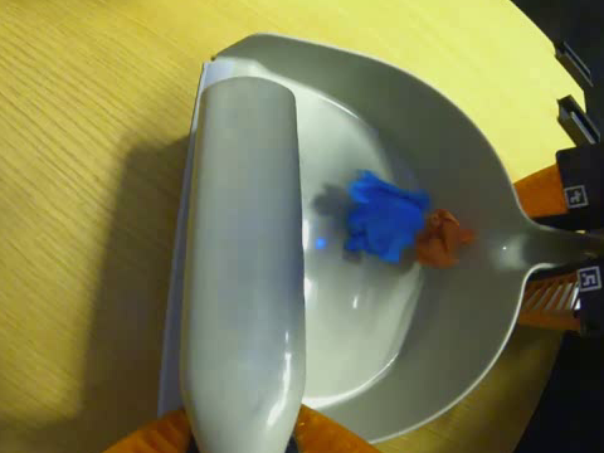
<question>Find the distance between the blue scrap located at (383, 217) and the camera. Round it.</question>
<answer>The camera sees the blue scrap located at (383, 217) at a depth of 20 cm.</answer>
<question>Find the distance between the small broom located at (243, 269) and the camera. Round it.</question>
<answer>The camera sees the small broom located at (243, 269) at a depth of 11 cm.</answer>
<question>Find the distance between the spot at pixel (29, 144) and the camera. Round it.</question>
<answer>The camera sees the spot at pixel (29, 144) at a depth of 15 cm.</answer>
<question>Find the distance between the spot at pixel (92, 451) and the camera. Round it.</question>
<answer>The camera sees the spot at pixel (92, 451) at a depth of 13 cm.</answer>
